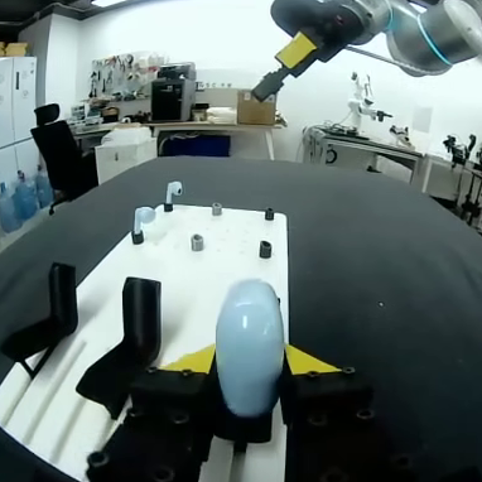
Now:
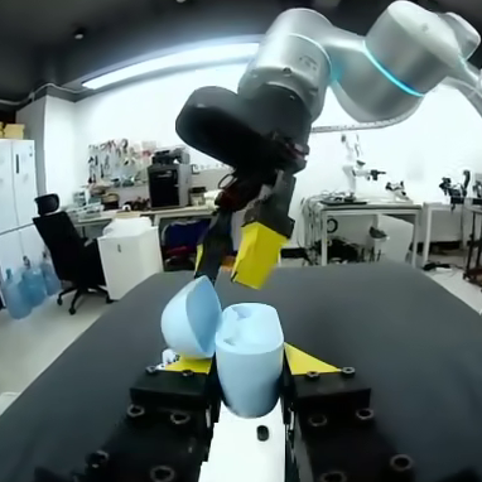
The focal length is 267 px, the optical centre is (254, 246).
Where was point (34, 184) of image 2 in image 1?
[33, 100]
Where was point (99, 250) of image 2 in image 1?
[95, 159]
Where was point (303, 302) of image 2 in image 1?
[303, 182]
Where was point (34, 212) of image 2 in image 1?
[33, 124]
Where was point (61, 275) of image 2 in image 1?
[54, 185]
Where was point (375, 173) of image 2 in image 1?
[381, 114]
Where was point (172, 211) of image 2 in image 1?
[172, 124]
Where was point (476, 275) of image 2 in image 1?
hidden
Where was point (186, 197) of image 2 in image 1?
[188, 112]
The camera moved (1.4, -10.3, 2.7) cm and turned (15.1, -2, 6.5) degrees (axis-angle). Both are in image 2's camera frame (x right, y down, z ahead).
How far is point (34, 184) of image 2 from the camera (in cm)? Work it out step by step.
In image 1: (33, 100)
Lens distortion: too large to triangulate
Estimated depth ≈ 246.4 cm
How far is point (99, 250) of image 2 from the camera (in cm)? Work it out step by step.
In image 1: (95, 159)
Lens distortion: too large to triangulate
Estimated depth ≈ 212.4 cm
